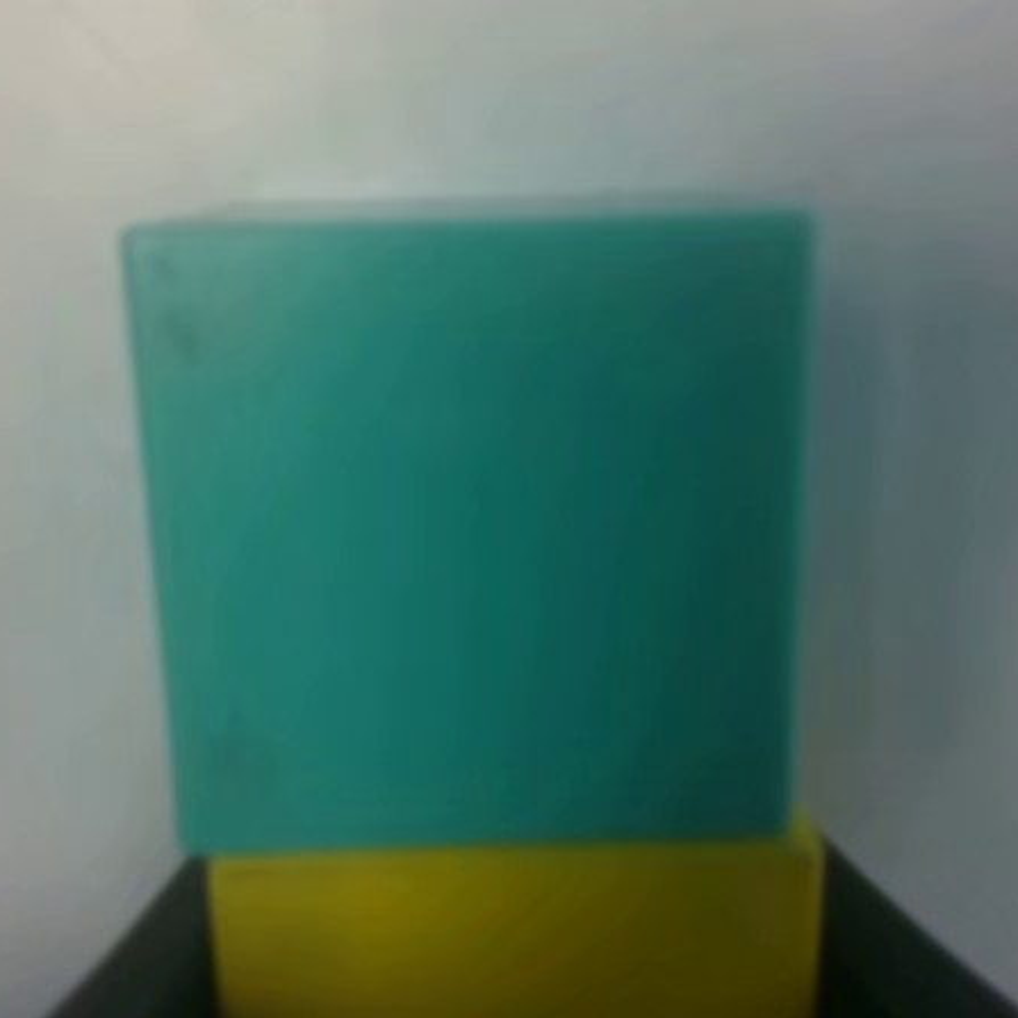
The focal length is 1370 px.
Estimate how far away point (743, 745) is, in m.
0.095
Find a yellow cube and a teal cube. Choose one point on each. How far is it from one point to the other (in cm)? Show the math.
Yellow cube: pixel (518, 957), depth ≈ 9.7 cm
Teal cube: pixel (470, 524), depth ≈ 8.6 cm
Difference in the image plane ≈ 3.0 cm
Depth difference = 9.7 - 8.6 = 1.1 cm
Straight-line distance = √(difference in the image plane² + depth difference²) = √(3.0² + 1.1²) = 3.2 cm
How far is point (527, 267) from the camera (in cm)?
8.0
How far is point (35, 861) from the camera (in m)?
0.127
